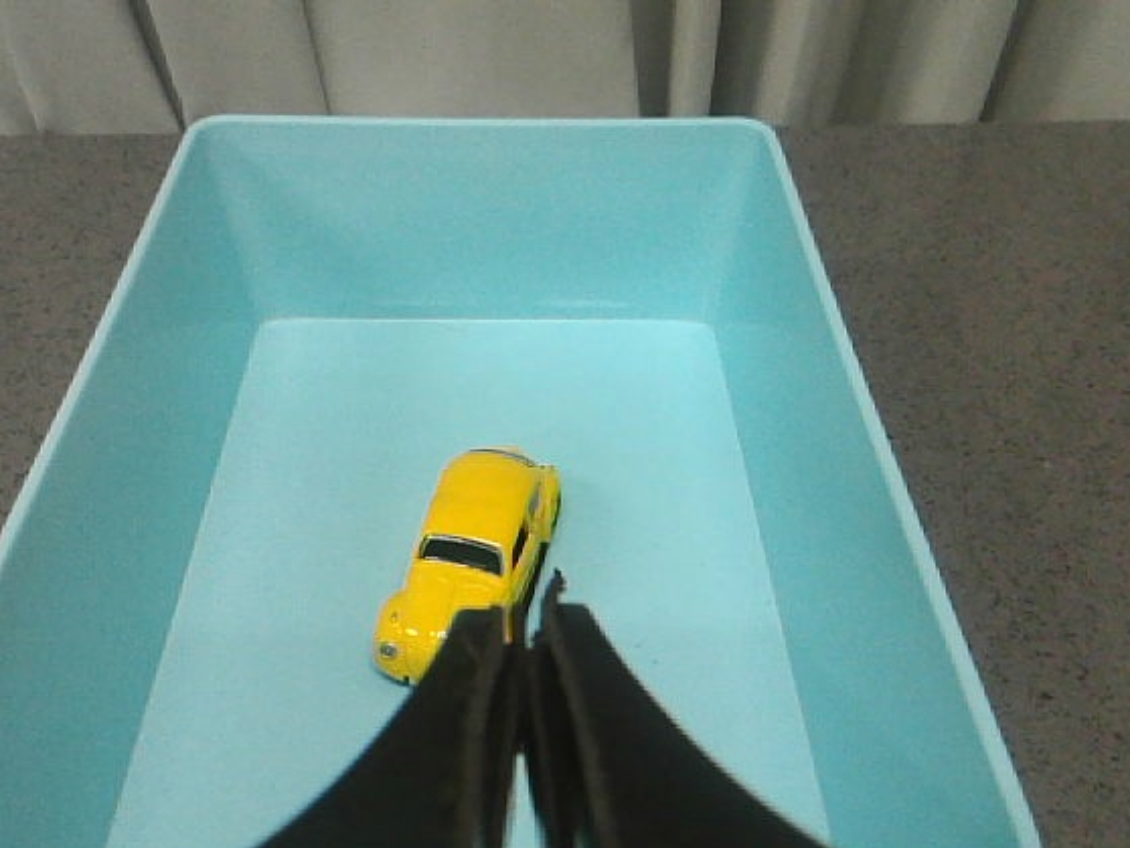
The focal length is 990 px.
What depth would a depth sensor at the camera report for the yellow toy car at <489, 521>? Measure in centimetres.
34.0
